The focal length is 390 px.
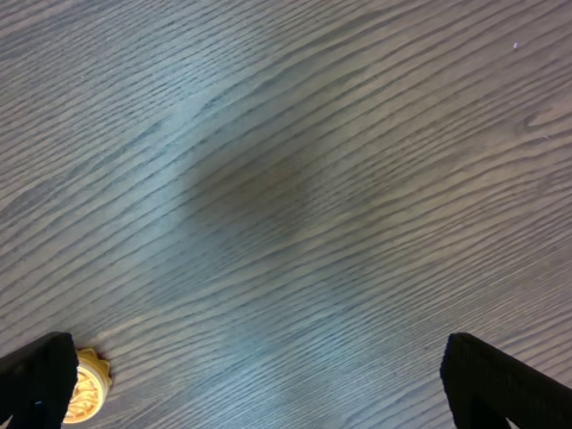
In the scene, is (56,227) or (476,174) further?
(476,174)

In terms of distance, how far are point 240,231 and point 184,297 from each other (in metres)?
0.07

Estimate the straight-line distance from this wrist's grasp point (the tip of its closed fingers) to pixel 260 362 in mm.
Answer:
232

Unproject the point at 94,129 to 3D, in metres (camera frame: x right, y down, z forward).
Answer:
(-0.132, -0.059, 0.256)

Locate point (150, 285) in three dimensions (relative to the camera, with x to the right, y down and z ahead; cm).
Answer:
(-10.2, 5.4, 28.4)

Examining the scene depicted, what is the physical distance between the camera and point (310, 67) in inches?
10.60

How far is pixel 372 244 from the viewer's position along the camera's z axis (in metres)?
0.30

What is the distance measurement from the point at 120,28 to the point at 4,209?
0.15m

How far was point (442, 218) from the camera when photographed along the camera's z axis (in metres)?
0.31

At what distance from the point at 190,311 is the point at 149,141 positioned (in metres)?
0.13

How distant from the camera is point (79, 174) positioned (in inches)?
10.25

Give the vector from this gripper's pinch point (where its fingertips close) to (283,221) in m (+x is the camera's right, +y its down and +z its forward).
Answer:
(0.006, -0.030, 0.194)

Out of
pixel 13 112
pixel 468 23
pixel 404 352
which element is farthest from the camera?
pixel 404 352

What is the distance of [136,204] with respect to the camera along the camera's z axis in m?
0.27

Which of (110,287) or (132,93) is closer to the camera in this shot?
(132,93)

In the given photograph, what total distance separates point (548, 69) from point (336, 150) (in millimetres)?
165

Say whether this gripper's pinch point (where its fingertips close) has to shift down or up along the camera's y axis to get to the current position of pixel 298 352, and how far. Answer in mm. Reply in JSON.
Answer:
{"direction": "down", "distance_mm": 76}

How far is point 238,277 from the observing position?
0.29m

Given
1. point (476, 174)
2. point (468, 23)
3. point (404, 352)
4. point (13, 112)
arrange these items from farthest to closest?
point (404, 352)
point (476, 174)
point (468, 23)
point (13, 112)

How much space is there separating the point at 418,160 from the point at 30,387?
276 mm

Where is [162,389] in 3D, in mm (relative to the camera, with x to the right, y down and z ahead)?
(-99, 140, 302)

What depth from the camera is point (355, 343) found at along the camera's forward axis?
1.044ft

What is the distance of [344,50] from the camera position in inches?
10.64

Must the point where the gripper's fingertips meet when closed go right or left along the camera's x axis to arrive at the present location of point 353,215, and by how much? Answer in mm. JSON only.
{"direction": "right", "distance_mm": 58}

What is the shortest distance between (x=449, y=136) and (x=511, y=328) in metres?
0.17

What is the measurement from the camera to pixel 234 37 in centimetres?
25.8
